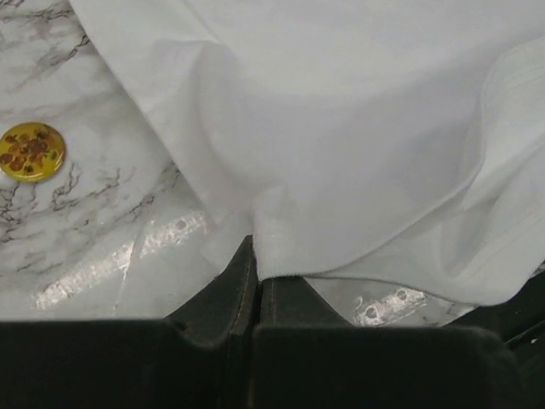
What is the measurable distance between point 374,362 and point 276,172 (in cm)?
26.3

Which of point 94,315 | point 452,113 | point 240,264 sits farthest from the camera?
point 452,113

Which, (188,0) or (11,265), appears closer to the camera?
(11,265)

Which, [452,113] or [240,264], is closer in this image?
[240,264]

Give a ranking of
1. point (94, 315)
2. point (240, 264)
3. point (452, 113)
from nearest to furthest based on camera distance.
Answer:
point (240, 264) → point (94, 315) → point (452, 113)

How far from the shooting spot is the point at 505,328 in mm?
307

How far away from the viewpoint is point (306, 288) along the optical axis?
98 mm

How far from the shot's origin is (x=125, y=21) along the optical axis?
0.314 metres

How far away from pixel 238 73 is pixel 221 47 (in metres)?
0.024

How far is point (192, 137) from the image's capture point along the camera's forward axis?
0.300 metres

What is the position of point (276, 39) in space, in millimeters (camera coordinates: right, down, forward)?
(3, -126, 325)

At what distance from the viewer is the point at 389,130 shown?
1.031 feet

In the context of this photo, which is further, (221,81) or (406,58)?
(406,58)

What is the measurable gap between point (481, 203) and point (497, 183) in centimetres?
1.5

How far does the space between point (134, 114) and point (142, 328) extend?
0.987ft

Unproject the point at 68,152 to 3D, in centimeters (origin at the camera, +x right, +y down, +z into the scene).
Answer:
(-14.5, -3.7, 30.6)

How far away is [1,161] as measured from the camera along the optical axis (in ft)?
0.964

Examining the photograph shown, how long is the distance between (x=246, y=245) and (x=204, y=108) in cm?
18.5

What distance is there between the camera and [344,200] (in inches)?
11.44

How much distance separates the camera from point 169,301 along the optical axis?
295 mm

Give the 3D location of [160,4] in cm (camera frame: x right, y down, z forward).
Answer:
(-8.4, -15.0, 31.8)

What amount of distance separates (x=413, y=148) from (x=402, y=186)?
0.115 ft

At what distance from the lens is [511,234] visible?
18.3cm
